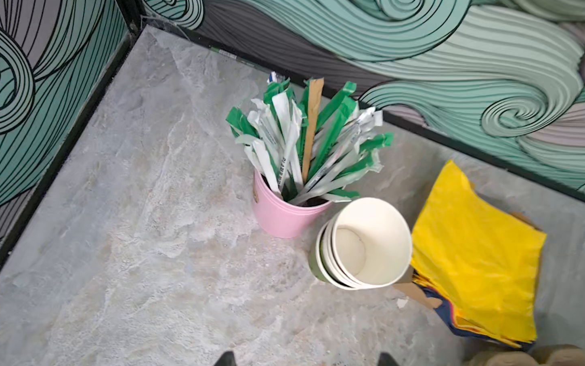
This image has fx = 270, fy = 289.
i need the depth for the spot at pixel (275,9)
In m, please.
I'd say 0.467 meters.
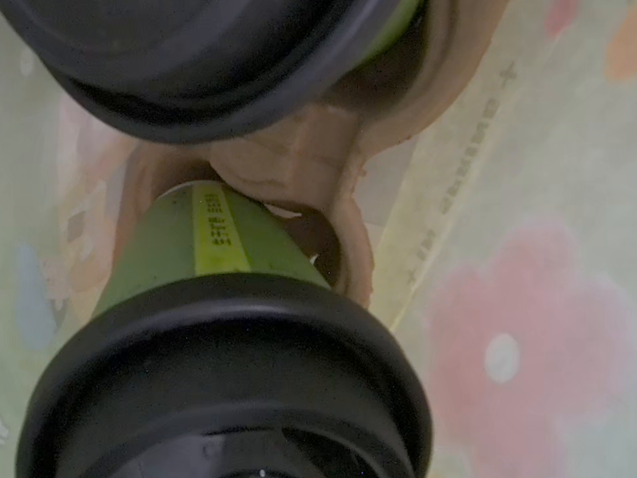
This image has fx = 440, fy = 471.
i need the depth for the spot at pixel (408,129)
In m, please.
I'd say 0.111 meters.
